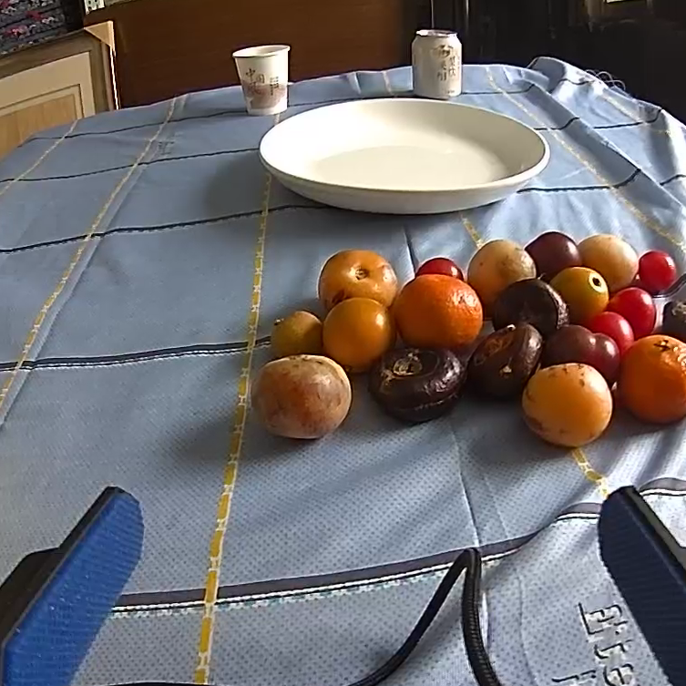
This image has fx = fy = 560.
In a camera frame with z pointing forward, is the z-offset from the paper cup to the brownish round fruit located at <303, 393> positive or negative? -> negative
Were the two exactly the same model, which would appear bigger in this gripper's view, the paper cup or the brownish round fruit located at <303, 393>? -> the brownish round fruit
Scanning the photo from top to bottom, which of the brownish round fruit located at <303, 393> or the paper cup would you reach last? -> the brownish round fruit
